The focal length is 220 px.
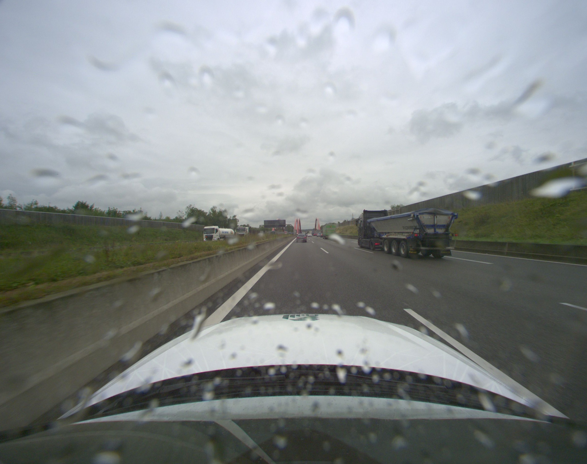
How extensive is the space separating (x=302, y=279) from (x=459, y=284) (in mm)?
4689

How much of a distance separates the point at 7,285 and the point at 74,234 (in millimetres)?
34986

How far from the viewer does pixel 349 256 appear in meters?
13.9

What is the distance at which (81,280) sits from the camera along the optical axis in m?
3.14

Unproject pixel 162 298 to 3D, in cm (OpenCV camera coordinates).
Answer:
(-228, 113, 370)

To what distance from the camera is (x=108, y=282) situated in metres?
2.94

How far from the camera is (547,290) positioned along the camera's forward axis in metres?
5.79

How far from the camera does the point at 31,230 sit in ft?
80.3

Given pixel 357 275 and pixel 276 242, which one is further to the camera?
pixel 276 242

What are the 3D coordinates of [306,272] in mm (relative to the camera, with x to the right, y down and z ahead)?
(330, 1608, 8538)

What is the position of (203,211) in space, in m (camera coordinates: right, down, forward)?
(-33.41, -6.77, 78.11)

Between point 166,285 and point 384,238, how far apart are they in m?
18.0

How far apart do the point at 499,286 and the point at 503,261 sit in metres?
7.88

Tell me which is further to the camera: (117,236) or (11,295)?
(117,236)

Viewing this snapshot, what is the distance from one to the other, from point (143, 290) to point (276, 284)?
3.71 metres

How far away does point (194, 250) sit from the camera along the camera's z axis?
27.8ft

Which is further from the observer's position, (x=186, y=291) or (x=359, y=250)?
(x=359, y=250)

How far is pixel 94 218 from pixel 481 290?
46.1 m

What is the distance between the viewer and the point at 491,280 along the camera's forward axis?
23.0 feet

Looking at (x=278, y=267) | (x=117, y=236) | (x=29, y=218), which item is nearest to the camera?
(x=278, y=267)

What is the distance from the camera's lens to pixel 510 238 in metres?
17.3

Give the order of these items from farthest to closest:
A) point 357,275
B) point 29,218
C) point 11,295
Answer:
point 29,218 → point 357,275 → point 11,295

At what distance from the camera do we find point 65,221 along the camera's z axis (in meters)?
29.8
